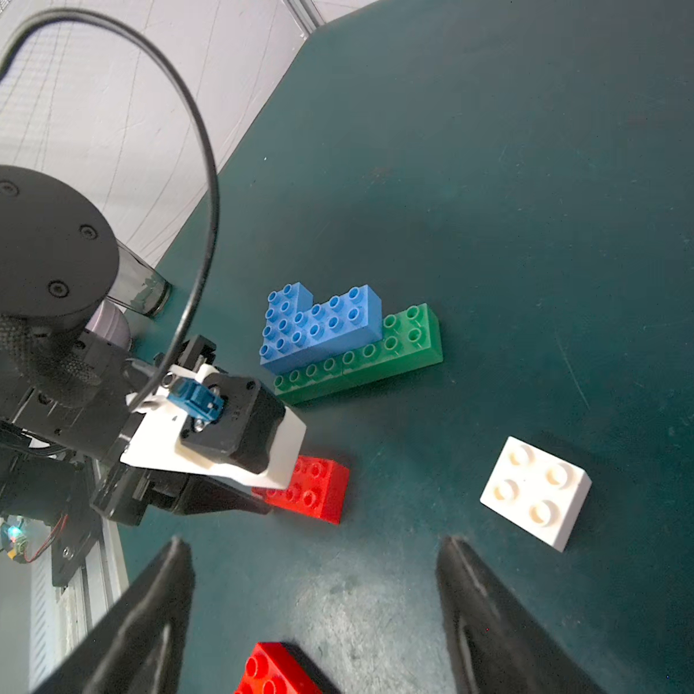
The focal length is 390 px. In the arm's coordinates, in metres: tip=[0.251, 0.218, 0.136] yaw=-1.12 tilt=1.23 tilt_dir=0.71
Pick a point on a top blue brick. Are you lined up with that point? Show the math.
Top blue brick: at (339, 326)
Going straight down, the gripper lands at: (478, 624)
Error right in the image ≈ -0.036 m
Error up in the image ≈ 0.154 m
Image right, in the arm's axes = (cos(yaw), sin(yaw)) = (cos(-1.12), sin(-1.12)) = (0.436, -0.900)
Image up, in the arm's axes = (-sin(yaw), cos(yaw)) = (0.900, 0.436)
Move = error right × image right + error up × image up = -0.036 × (0.436, -0.900) + 0.154 × (0.900, 0.436) = (0.123, 0.100) m
New position = tip + move = (0.251, 0.218) + (0.123, 0.100) = (0.374, 0.318) m
Length of the move = √(0.123² + 0.100²) = 0.159 m
Lined up (within 0.02 m)? 0.159 ≥ 0.02, so no
